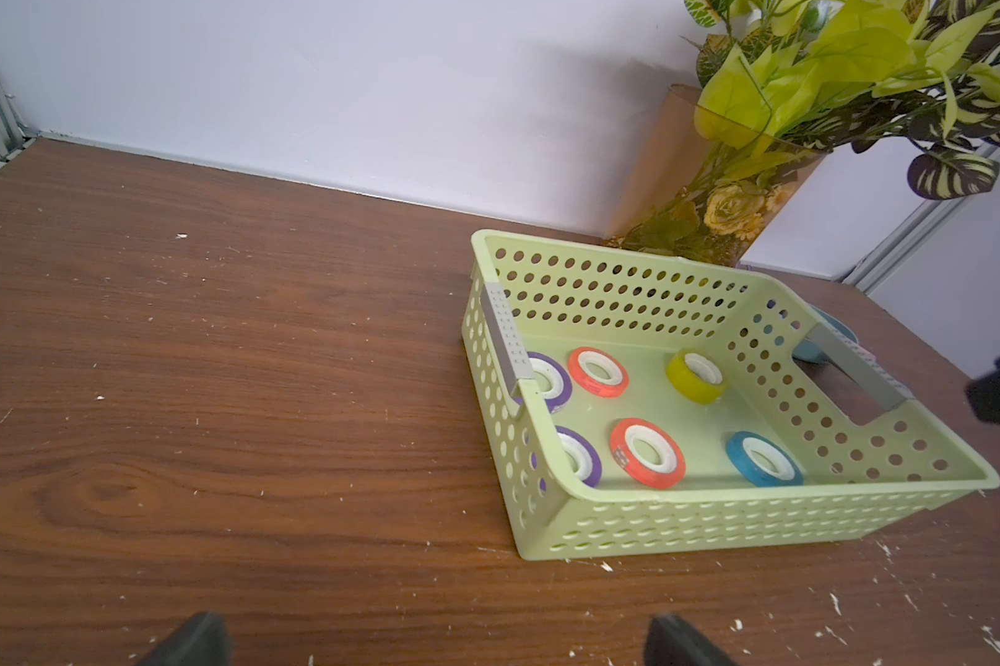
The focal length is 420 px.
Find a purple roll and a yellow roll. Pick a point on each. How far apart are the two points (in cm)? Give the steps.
Purple roll: at (547, 366), depth ≈ 34.6 cm
Yellow roll: at (695, 376), depth ≈ 36.7 cm
Offset in the image plane ≈ 13.7 cm
Depth offset = 36.7 - 34.6 = 2.1 cm
Distance = √(offset in the image plane² + depth offset²) = √(13.7² + 2.1²) = 13.9 cm
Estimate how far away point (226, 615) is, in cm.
19.0
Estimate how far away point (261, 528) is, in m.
0.22
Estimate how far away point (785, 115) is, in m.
0.36
